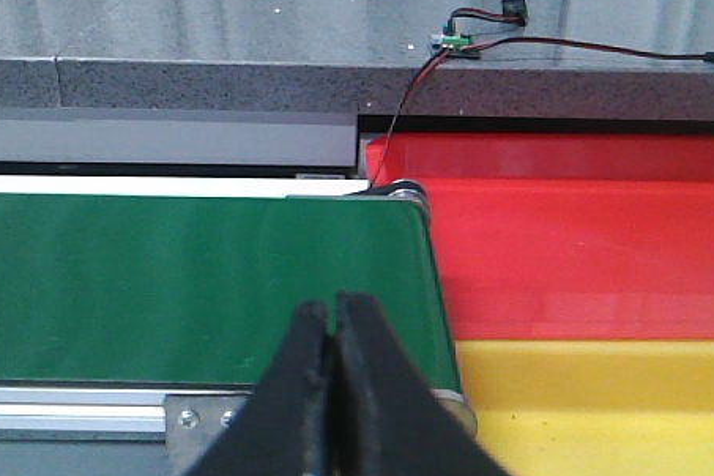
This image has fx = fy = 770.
[INFO] Image-frame vertical shift to point the gripper at the yellow tray located at (691, 442): down
[INFO] the yellow tray located at (691, 442) lateral side relative to the gripper: right
[INFO] gap fingertips the red tray located at (569, 237): 442 mm
[INFO] tool tip to the yellow tray located at (691, 442) along axis: 187 mm
